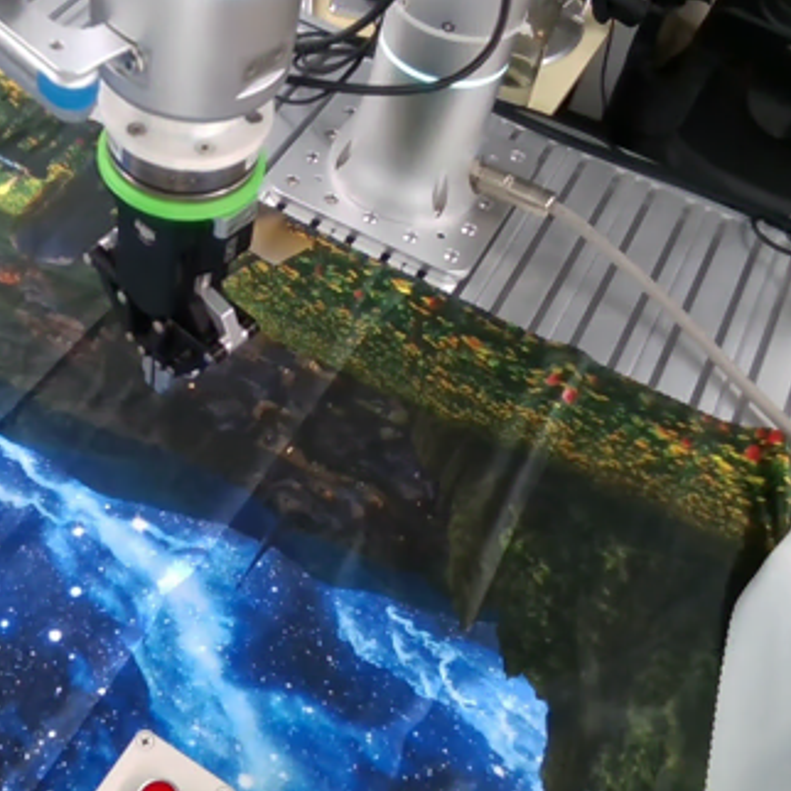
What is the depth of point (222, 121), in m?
0.523
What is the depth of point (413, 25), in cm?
99.2
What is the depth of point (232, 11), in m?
0.475
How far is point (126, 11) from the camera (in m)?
0.483
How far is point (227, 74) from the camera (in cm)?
50.2
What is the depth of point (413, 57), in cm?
101.2
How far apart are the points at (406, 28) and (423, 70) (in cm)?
4.0
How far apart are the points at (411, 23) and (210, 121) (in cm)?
54.1
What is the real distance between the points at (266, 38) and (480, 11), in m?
0.530
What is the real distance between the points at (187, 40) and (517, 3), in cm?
57.9
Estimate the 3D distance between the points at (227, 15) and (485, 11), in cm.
55.3
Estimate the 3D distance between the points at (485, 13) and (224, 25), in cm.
55.4
